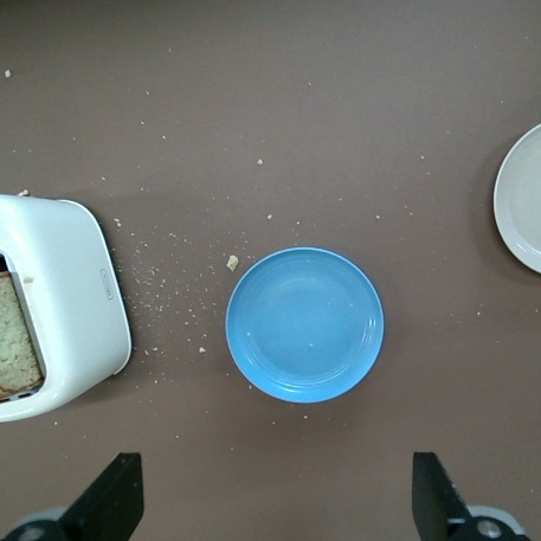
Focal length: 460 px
the blue plate_width = 196 mm.
greater camera distance (the blue plate, the toaster) = The blue plate.
d(the blue plate at <306, 314>, the toaster at <47, 242>) = 301 mm.
